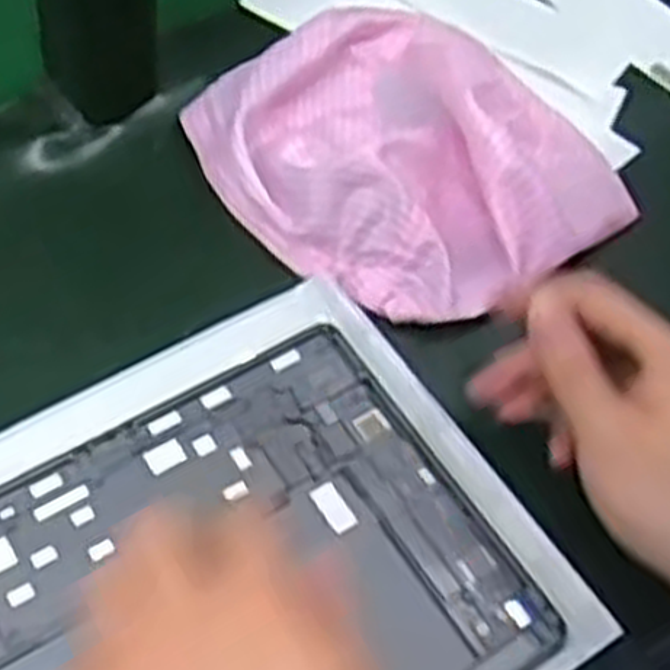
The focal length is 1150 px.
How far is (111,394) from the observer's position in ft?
1.659

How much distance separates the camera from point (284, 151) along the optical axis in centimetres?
56.8

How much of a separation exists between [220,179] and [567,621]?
25.3cm

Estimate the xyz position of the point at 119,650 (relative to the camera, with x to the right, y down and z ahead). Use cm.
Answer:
(-6.3, 9.1, 34.7)

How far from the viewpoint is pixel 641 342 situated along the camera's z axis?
1.438 feet

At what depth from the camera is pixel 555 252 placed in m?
0.544

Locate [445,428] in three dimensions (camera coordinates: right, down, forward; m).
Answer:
(0.047, 0.039, 0.507)

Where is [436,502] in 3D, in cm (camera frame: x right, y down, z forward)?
(4.2, 6.9, 49.5)

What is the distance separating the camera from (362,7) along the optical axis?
640 mm

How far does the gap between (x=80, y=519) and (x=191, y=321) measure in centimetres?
11.0

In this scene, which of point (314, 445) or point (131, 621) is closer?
point (131, 621)

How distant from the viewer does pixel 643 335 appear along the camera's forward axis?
0.439 meters

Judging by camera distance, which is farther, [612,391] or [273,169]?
[273,169]

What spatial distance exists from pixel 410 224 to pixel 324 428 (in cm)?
10.7

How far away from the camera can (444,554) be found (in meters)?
0.484

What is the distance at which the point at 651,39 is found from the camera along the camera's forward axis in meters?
0.685

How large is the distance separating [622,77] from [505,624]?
33.6 centimetres

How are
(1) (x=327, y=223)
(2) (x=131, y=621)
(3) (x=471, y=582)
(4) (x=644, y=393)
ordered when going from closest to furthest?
(2) (x=131, y=621)
(4) (x=644, y=393)
(3) (x=471, y=582)
(1) (x=327, y=223)

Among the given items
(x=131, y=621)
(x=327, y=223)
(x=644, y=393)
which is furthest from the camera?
(x=327, y=223)

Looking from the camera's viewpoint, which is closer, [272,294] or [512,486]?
[512,486]

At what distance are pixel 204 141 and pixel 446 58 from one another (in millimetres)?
141

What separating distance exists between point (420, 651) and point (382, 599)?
24 millimetres

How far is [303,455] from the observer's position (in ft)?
1.640
